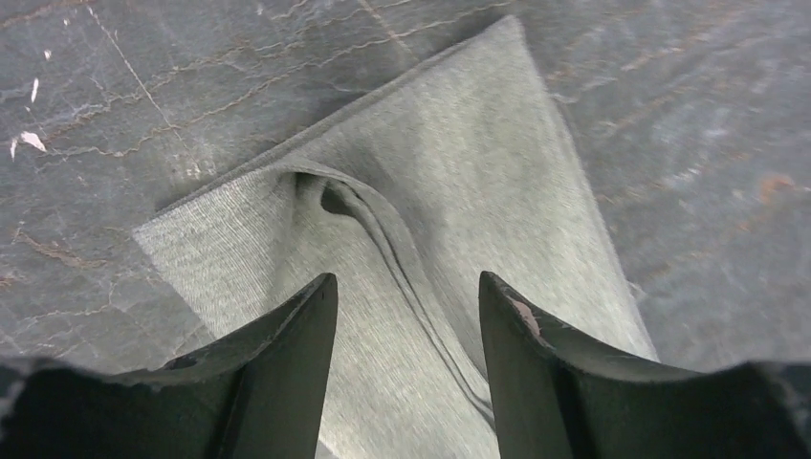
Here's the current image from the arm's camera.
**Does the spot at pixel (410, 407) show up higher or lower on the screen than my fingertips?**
lower

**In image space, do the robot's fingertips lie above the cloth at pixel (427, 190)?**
no

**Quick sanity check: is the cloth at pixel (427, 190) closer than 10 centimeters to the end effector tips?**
yes

